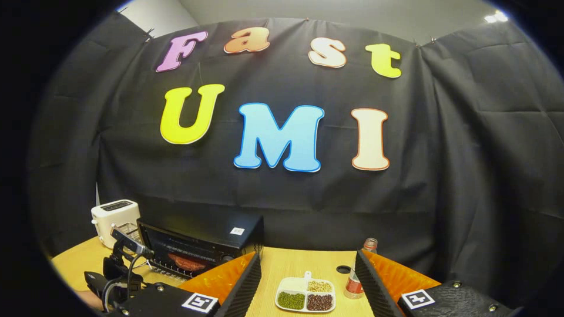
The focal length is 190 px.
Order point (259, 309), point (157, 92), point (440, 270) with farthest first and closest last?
point (157, 92)
point (440, 270)
point (259, 309)

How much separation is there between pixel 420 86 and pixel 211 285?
1109mm

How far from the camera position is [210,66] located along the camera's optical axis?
0.769m

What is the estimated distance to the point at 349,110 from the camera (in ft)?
2.362

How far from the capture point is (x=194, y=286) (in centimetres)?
7.8

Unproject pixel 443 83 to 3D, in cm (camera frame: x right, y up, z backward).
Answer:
(79.4, 47.6, -62.2)

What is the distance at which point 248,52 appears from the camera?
76.8 centimetres

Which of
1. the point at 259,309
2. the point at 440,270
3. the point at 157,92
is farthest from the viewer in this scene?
the point at 157,92

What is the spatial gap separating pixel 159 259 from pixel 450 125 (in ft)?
4.092

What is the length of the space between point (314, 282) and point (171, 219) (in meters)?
0.440

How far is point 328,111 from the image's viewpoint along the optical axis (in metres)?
0.723

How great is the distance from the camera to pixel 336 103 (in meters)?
0.726

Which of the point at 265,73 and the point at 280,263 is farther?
the point at 265,73

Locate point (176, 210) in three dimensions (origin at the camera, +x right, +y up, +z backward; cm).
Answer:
(-34.6, -17.7, -52.0)

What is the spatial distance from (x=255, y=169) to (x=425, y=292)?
0.692 meters

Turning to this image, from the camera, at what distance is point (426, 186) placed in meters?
0.648

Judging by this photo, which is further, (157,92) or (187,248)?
(157,92)

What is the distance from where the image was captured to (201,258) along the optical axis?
35.9 cm

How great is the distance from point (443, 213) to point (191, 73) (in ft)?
4.487

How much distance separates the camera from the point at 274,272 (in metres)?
0.464

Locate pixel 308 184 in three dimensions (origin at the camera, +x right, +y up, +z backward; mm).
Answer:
(100, -108, -696)

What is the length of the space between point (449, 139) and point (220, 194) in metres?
1.029

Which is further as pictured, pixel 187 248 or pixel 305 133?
pixel 305 133
